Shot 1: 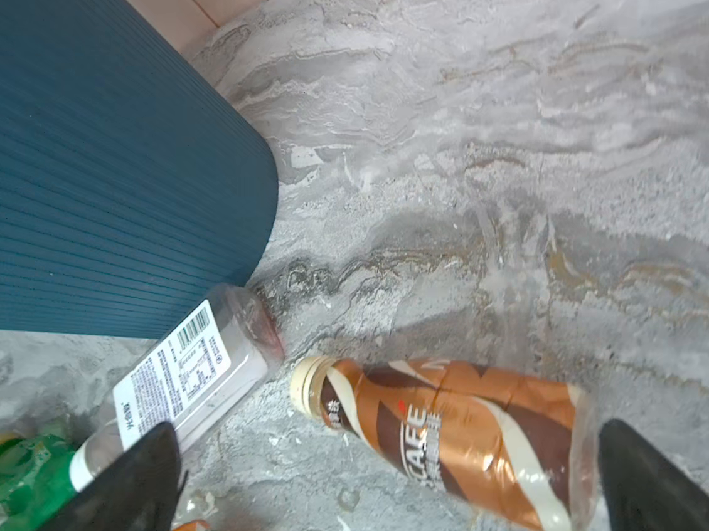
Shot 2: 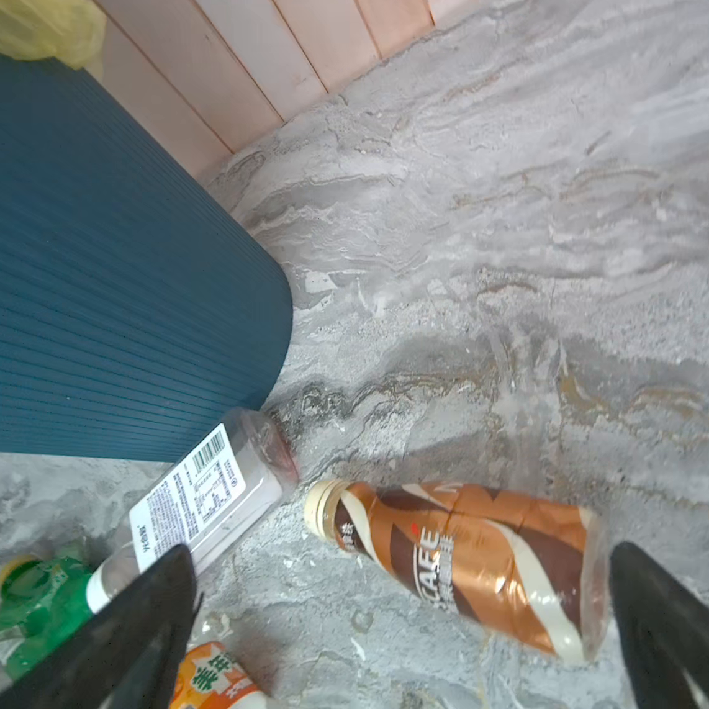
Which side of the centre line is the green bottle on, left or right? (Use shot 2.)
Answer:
left
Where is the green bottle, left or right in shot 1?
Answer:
left
